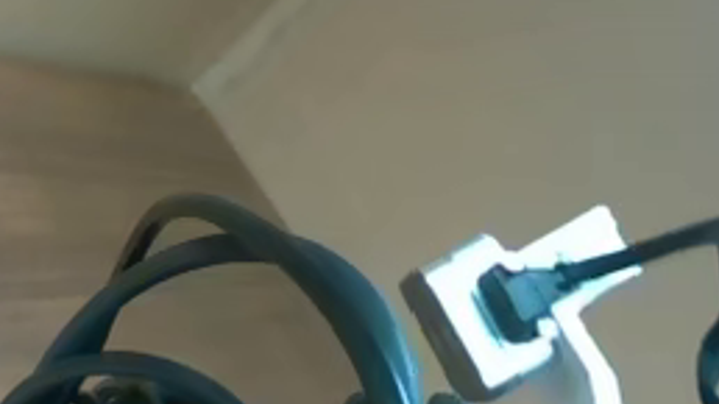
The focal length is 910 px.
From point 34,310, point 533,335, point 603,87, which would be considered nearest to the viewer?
point 533,335

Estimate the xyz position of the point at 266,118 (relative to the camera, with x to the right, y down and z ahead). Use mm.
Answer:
(-102, -94, 1000)

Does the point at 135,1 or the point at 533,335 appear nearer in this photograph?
the point at 533,335

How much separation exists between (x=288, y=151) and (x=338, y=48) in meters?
0.125

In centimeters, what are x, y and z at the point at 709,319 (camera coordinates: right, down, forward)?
(30.2, 10.0, 77.2)

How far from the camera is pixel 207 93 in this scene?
1.029 m

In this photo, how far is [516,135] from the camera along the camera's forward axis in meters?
0.859

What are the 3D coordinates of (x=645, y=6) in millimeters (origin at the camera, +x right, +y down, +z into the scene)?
(261, -178, 798)

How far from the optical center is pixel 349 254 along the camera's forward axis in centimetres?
94.9

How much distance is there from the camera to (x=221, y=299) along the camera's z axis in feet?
2.609

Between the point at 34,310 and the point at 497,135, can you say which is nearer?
the point at 34,310

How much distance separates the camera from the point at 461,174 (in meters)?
0.887

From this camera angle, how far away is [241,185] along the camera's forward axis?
3.168ft

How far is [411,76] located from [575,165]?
19.5 cm

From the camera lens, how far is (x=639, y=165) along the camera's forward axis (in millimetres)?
802

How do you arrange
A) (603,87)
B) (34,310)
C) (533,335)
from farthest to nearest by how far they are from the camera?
(603,87) > (34,310) > (533,335)

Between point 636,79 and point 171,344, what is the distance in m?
0.460

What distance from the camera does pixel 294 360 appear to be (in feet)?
2.660

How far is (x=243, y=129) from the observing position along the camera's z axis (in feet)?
3.328

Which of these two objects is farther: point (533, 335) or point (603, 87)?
point (603, 87)

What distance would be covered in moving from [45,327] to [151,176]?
0.246m

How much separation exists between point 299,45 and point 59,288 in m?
0.422

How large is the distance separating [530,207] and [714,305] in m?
0.184
